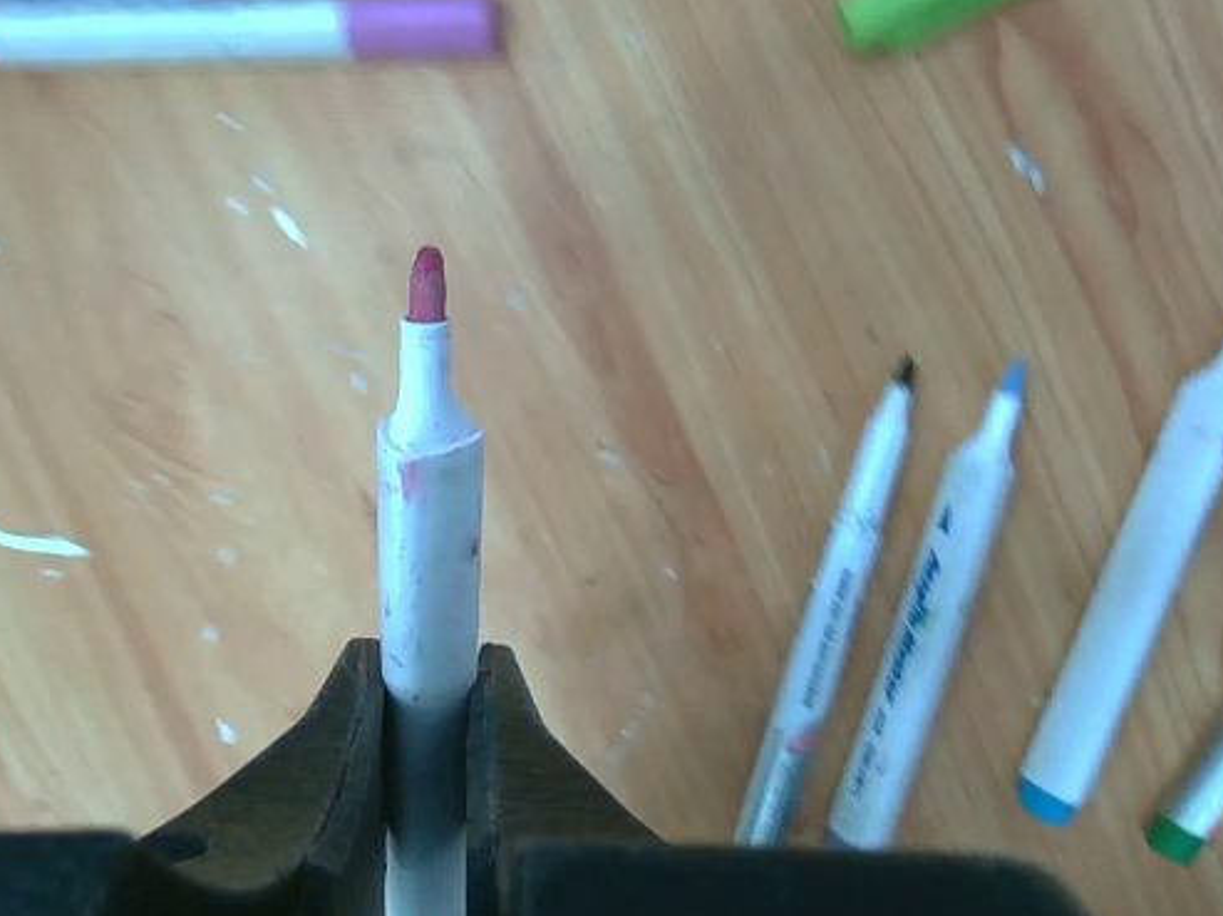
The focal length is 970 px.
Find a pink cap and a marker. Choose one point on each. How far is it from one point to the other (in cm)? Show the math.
Pink cap: at (390, 26), depth ≈ 19.4 cm
Marker: at (1216, 400), depth ≈ 17.9 cm
Gap in the image plane ≈ 17.5 cm
Depth gap = 19.4 − 17.9 = 1.5 cm
Straight-line distance = √(gap in the image plane² + depth gap²) = √(17.5² + 1.5²) = 17.6 cm
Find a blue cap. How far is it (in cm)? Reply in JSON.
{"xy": [1040, 803], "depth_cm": 20.0}
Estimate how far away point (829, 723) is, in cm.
21.4
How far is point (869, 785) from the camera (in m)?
0.21
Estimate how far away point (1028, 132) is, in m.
0.18
